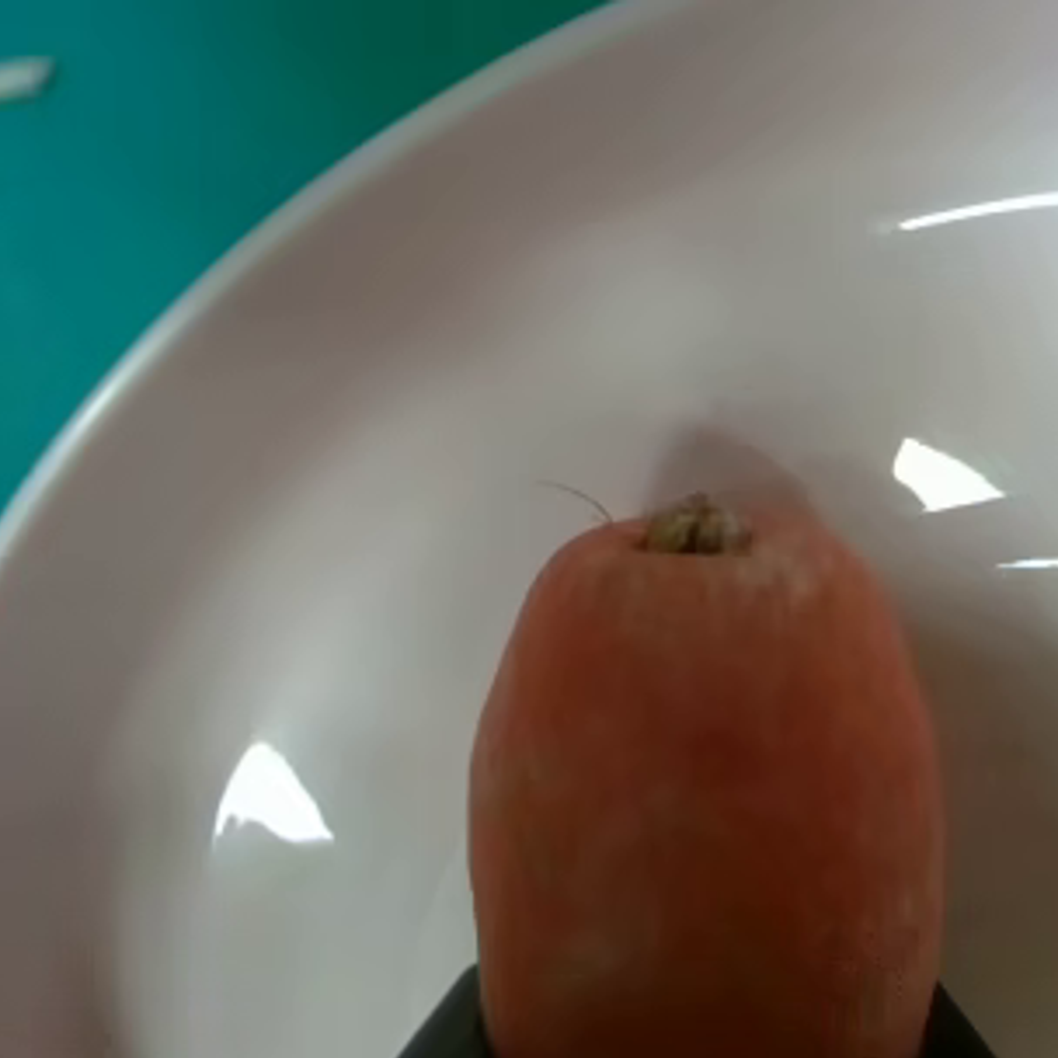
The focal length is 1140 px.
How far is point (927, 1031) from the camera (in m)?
0.08
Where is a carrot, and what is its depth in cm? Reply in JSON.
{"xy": [708, 795], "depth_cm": 6.9}
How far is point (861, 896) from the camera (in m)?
0.07
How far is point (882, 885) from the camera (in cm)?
7.3
